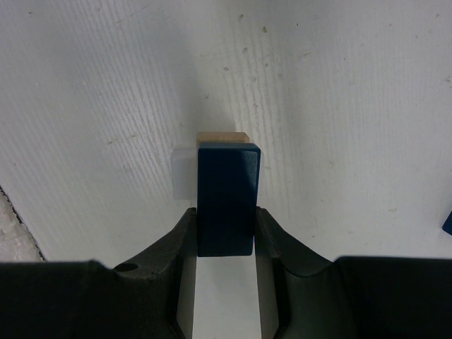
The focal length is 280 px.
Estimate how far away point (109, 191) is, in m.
0.18
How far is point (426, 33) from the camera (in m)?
0.17
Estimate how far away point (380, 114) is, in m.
0.19
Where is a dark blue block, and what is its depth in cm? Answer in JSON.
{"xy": [228, 166], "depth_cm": 12.8}
